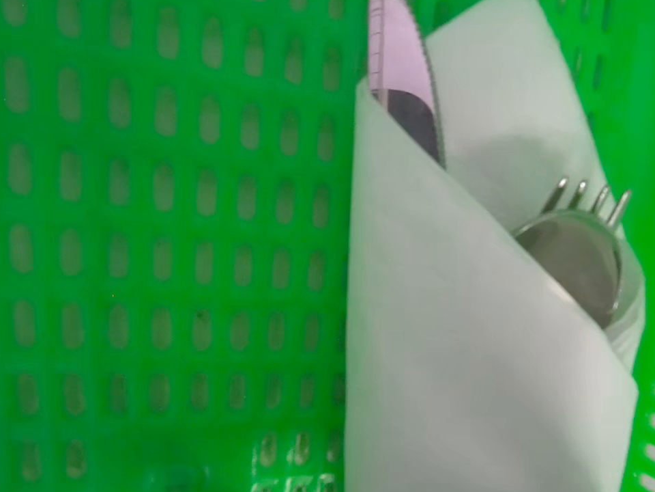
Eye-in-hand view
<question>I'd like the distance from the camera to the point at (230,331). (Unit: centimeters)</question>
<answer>Looks like 10.1 centimeters.</answer>
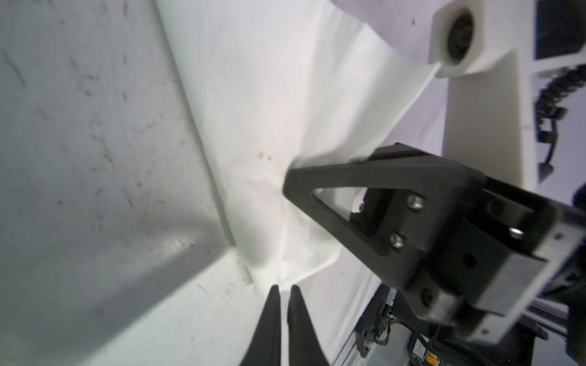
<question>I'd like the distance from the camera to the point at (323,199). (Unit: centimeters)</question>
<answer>Looks like 11.9 centimeters.</answer>
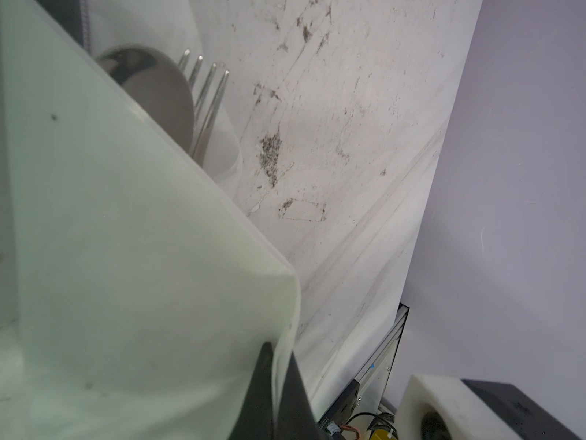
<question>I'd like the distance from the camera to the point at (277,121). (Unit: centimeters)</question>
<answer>Looks like 13.1 centimeters.</answer>
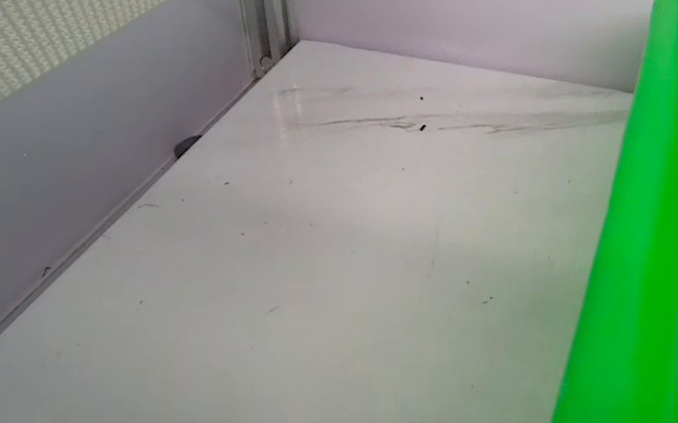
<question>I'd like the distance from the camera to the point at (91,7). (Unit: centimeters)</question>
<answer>Looks like 18.4 centimeters.</answer>
